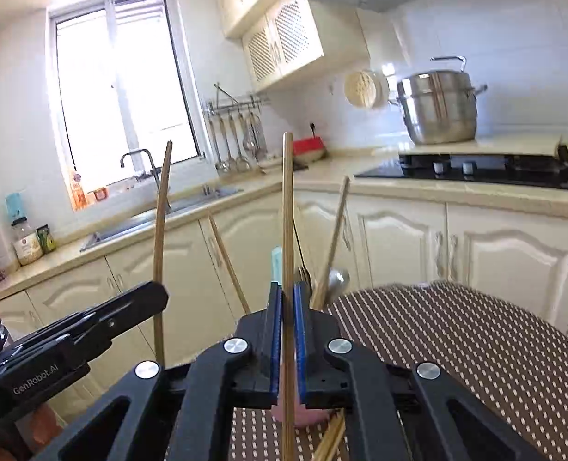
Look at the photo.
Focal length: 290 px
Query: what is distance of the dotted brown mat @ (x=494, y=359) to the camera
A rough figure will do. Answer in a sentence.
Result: I'd estimate 24 cm.
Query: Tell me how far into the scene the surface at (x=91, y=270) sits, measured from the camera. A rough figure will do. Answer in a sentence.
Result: It's about 92 cm away.
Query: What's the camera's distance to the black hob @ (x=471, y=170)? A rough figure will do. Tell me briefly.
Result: About 64 cm from the camera.
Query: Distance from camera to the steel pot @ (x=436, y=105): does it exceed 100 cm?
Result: no
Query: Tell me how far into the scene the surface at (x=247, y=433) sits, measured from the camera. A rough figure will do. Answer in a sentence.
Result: The depth is 26 cm.
